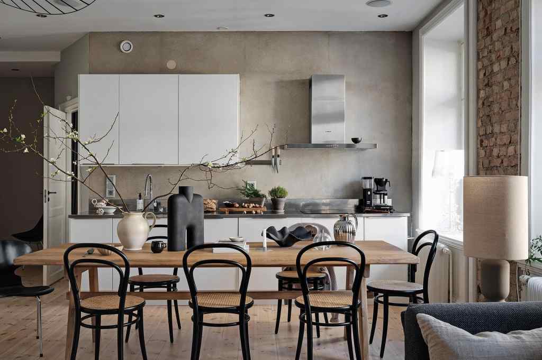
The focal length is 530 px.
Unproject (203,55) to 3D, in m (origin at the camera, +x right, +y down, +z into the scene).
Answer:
(-0.74, -1.36, 5.83)

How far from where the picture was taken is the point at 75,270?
3434 millimetres

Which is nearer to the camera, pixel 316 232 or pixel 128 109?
pixel 316 232

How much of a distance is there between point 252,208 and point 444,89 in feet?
7.59

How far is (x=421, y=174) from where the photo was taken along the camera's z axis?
18.2 feet

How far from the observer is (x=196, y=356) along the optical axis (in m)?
3.16

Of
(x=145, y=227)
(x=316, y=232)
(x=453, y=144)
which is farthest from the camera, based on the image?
(x=453, y=144)

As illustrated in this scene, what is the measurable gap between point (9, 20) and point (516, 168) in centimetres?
495

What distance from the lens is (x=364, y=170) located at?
5902 mm

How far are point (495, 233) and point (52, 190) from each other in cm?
528

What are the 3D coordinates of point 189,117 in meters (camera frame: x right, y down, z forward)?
(-0.84, -0.65, 5.51)

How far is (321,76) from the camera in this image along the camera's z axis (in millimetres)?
5613

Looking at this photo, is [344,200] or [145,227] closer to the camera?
[145,227]

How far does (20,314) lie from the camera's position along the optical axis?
4.88 metres

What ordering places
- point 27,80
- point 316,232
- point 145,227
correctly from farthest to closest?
point 27,80 > point 316,232 > point 145,227

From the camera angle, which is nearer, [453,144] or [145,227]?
[145,227]

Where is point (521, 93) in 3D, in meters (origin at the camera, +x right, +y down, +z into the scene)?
(1.67, -0.57, 3.54)

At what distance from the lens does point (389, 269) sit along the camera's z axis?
532cm

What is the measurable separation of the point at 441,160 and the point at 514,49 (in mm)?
1437

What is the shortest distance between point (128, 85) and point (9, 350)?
2.79 m

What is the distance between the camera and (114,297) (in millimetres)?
3398

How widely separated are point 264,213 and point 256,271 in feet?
1.92

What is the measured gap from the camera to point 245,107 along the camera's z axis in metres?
5.87
